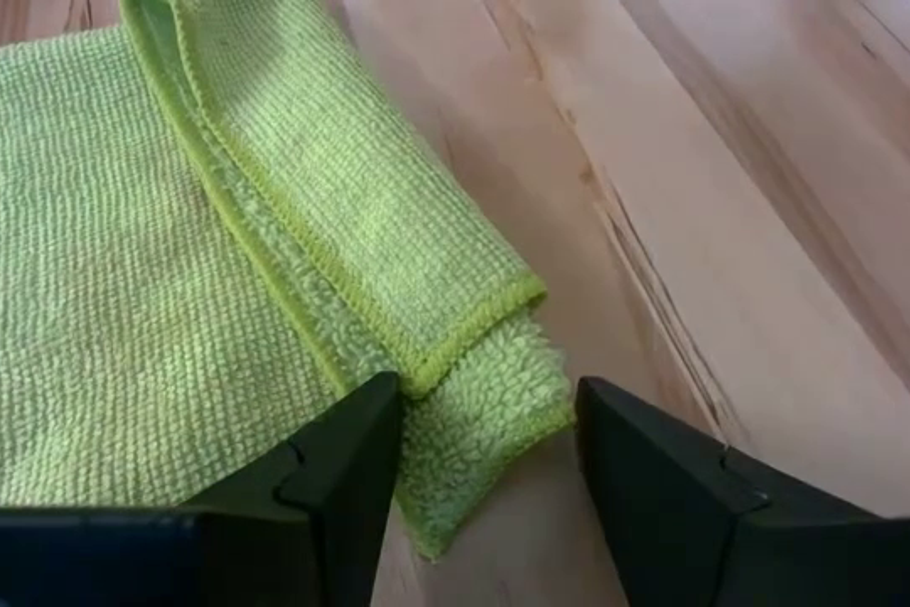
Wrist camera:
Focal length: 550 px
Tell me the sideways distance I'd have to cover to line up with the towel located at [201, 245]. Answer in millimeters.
left by 66 mm
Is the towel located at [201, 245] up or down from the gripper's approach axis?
up
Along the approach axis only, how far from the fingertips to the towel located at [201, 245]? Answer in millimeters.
24 mm
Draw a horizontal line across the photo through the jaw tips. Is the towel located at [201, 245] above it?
yes
